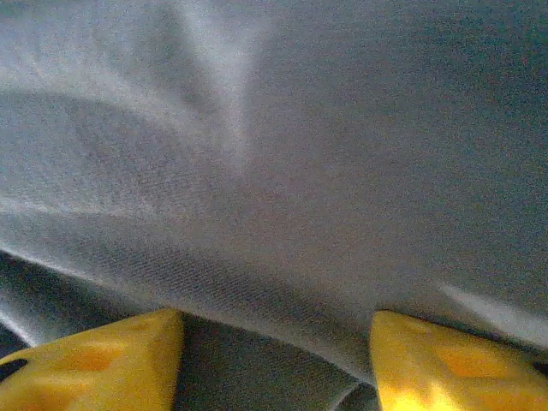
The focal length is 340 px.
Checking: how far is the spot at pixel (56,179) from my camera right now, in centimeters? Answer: 9.1 cm
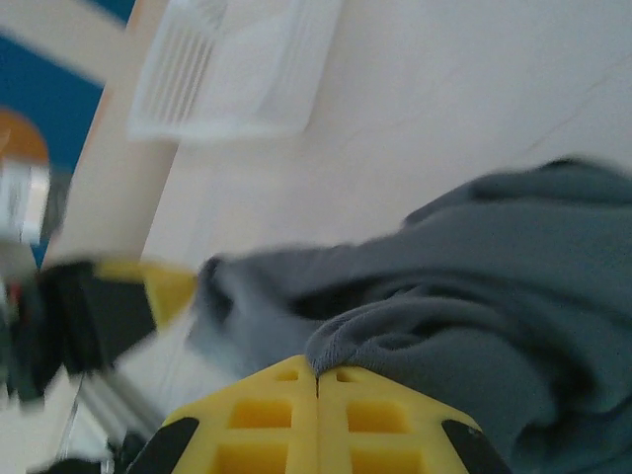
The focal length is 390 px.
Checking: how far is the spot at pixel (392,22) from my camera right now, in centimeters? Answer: 44.3 cm
